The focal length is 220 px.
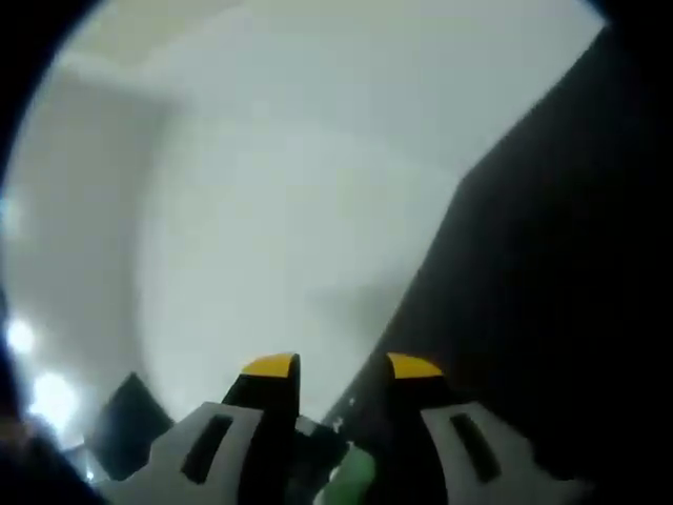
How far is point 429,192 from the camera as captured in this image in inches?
22.54

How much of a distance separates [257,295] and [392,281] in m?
0.483

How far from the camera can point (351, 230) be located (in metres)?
0.649

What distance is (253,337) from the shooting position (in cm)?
79.8

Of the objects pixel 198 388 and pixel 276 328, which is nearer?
pixel 276 328

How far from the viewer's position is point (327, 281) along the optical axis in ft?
2.251

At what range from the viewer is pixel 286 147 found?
2.231ft

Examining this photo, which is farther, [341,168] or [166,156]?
[166,156]

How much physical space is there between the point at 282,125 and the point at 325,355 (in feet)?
2.691

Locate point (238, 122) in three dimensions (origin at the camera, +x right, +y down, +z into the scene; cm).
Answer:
(-41.2, -54.2, 73.0)

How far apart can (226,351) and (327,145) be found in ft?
3.132

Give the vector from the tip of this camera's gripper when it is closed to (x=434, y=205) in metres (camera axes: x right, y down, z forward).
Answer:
(0.260, -0.191, 0.445)

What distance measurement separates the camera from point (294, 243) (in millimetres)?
704

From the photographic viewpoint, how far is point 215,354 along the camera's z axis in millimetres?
891

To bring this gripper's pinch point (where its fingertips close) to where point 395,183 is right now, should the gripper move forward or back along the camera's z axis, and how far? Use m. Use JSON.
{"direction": "forward", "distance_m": 0.470}

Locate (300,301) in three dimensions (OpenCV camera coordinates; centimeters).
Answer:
(-12.6, 15.8, 72.0)

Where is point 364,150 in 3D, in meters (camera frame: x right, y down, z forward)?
(0.078, -0.307, 0.608)

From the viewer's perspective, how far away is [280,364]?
94 millimetres

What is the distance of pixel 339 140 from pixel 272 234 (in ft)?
1.232

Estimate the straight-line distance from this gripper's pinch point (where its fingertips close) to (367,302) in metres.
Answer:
0.543

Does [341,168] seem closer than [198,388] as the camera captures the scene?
Yes

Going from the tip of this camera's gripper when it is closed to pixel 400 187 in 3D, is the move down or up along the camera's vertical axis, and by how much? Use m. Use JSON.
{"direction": "up", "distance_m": 0.244}

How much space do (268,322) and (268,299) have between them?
0.093 meters

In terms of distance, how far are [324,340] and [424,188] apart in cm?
57.4

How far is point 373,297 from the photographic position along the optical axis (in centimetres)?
65.0
